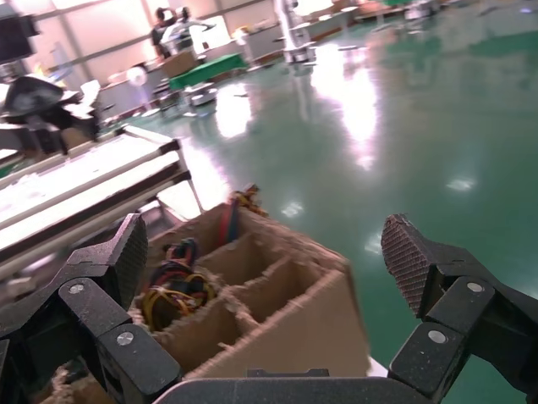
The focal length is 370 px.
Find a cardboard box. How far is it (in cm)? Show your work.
Location: (179, 63)
Edge pixels: (163, 70), (194, 57)
Size in pixels = √((194 − 163)² + (70 − 57)²) = 34 px
Physical size ≈ 48.1 cm
Depth = focal length × physical size ÷ size in pixels = 370 × 48.1 ÷ 34 = 523.4 cm
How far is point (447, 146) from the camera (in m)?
2.414
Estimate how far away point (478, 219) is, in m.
1.756
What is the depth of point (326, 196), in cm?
234.9
